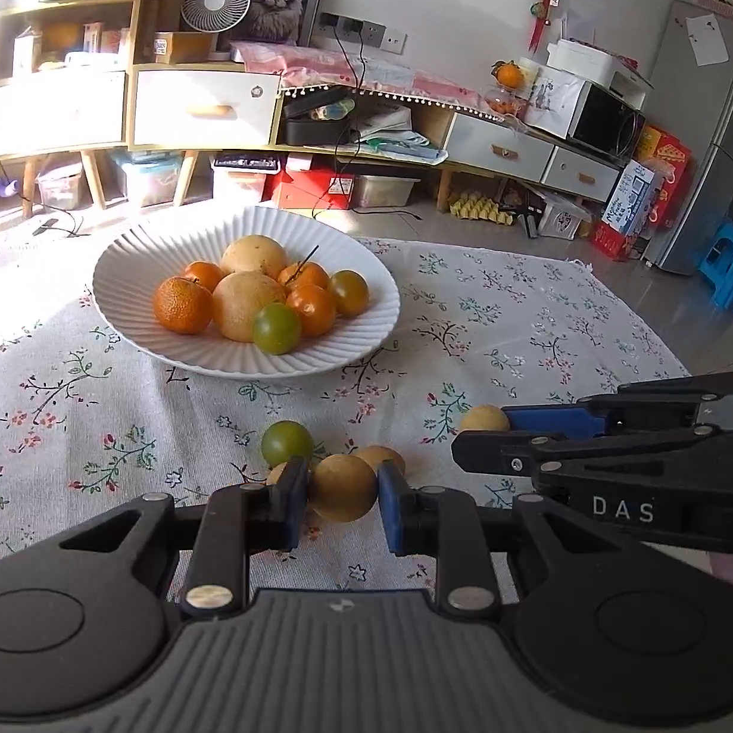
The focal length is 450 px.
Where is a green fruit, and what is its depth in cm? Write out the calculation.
Location: (287, 443)
Edges: (260, 447), (312, 437)
Apparent size = √((312 − 260)² + (447 − 437)²) = 53 px
Real size ≈ 2.6 cm
Distance from the camera = focal length × real size / apparent size = 450 × 2.6 / 53 = 22.1 cm
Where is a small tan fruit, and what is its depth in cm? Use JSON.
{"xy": [342, 487], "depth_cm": 13.5}
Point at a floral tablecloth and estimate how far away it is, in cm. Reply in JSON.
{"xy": [58, 436], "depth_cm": 19.4}
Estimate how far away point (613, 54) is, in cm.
106.0
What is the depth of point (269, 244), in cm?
30.1
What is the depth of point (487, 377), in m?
0.312
